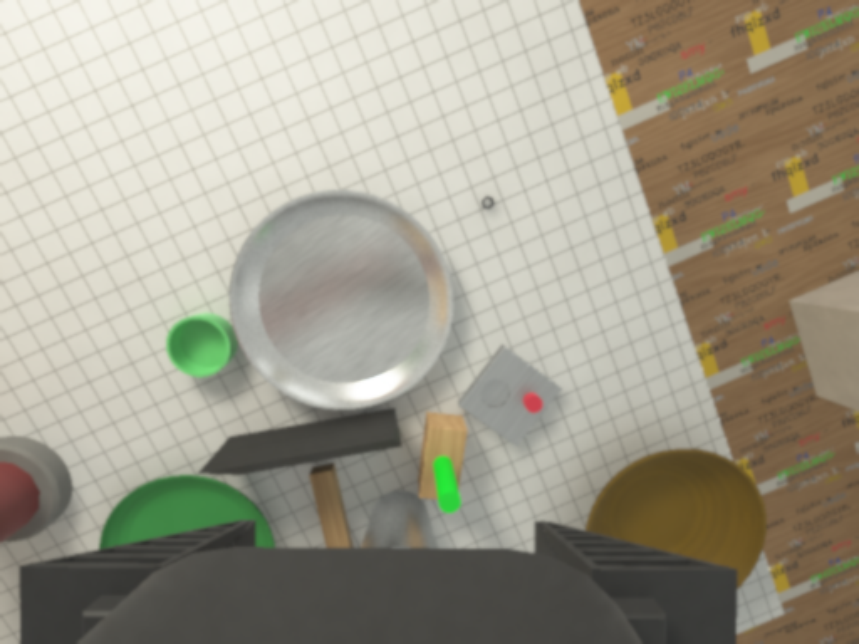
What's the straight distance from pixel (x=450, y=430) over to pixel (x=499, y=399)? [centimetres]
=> 5.7 centimetres
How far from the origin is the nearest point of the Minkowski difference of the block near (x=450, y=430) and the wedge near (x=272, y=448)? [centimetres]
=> 1.8 centimetres
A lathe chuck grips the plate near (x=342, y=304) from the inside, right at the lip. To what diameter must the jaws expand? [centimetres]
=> 18.0 centimetres
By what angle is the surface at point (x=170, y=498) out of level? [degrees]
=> 2°
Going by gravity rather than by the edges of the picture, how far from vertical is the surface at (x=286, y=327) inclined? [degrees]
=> 90°
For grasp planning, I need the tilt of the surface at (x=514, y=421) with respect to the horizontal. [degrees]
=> 0°
